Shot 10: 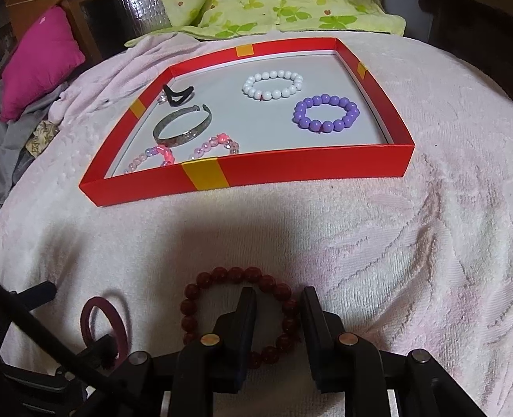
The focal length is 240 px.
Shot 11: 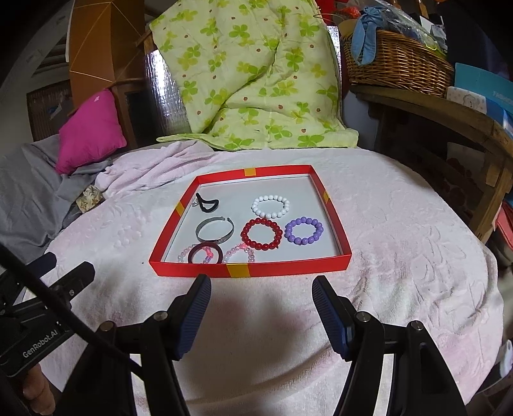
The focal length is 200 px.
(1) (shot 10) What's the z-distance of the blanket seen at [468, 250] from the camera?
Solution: 0.106 m
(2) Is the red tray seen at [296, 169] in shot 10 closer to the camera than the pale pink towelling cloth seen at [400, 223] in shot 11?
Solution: yes
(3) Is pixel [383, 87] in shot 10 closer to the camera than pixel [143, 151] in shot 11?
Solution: yes
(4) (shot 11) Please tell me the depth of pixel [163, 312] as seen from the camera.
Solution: 0.074 m
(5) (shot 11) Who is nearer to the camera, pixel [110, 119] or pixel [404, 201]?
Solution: pixel [404, 201]
